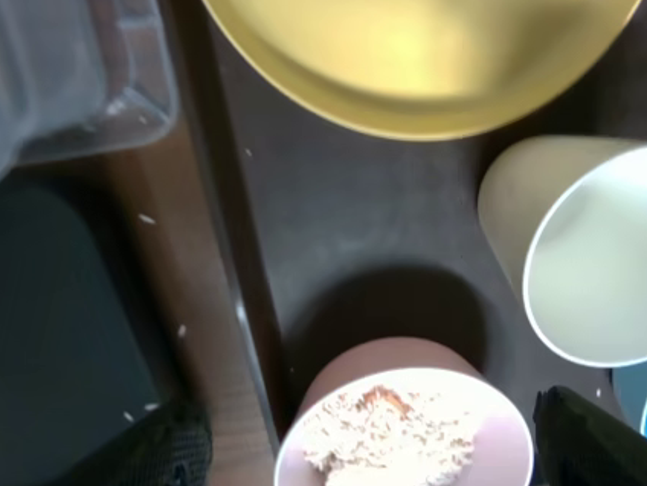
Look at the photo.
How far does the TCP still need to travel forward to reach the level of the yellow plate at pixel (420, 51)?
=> ~14.9 centimetres
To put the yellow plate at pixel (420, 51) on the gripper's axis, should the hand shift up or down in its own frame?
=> up
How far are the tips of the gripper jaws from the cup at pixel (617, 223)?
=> ~16.1 centimetres
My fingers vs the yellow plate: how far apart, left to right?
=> 2.2 centimetres right
